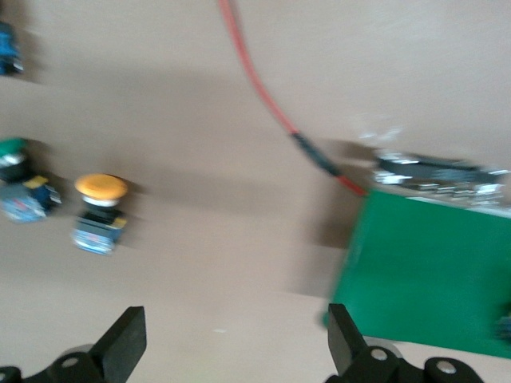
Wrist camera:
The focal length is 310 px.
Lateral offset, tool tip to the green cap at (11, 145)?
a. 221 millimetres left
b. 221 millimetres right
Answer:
a.
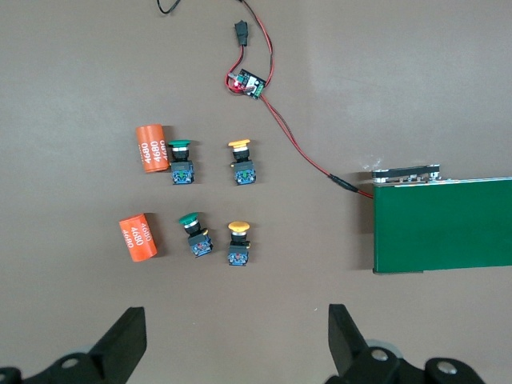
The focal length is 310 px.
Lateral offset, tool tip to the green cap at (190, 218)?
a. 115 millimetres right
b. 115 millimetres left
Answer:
b.
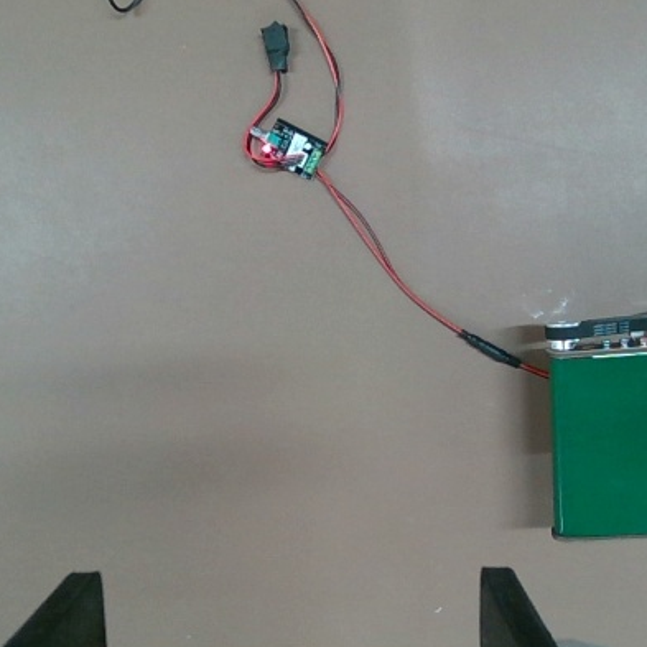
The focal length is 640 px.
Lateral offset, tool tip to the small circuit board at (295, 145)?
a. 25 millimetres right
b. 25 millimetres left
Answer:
b.
